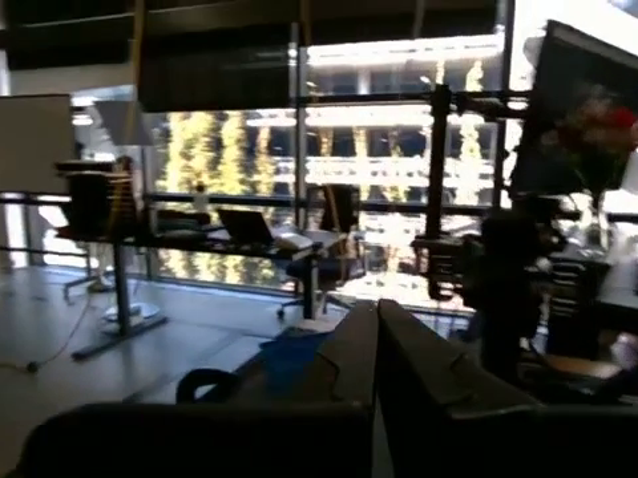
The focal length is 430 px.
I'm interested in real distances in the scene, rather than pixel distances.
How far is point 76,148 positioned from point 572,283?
433.5 cm

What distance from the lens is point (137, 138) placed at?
12.837ft

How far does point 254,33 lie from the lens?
3.535 meters

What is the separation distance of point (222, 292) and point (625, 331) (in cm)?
353.0

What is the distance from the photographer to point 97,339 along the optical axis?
3023mm

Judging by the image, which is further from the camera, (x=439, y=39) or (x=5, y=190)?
(x=5, y=190)

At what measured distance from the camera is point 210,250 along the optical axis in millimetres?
2336

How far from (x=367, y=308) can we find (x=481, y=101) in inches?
47.44

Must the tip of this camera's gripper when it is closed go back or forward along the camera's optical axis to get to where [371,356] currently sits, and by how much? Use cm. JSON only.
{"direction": "back", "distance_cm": 3.6}

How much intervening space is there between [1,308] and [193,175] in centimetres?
190.7

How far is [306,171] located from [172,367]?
1825 mm

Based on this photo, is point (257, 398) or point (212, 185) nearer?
point (257, 398)

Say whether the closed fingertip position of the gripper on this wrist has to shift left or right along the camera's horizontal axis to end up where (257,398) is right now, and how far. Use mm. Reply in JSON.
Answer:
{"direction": "left", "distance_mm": 101}

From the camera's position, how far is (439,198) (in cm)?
106.8

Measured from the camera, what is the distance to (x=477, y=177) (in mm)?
3023

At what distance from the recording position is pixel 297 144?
3573 millimetres

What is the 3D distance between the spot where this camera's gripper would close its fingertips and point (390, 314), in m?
0.015

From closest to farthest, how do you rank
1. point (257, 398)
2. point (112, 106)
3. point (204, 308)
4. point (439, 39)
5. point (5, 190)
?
point (257, 398) < point (439, 39) < point (204, 308) < point (112, 106) < point (5, 190)

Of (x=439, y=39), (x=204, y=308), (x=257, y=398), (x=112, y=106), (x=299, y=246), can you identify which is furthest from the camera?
(x=112, y=106)

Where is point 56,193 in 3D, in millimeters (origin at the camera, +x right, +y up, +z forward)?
(-2423, 423, 4072)

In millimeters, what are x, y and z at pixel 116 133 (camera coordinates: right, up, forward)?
(-1804, 942, 3918)

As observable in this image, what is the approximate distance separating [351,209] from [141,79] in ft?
7.533

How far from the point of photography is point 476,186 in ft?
9.945

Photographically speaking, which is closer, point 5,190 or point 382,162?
point 382,162

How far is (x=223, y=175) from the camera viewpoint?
3.824m

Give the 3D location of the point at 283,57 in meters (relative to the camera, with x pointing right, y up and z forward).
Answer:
(-0.280, 1.461, 3.491)

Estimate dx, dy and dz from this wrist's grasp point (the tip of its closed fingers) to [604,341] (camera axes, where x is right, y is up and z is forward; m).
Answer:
(0.559, -0.188, 0.724)
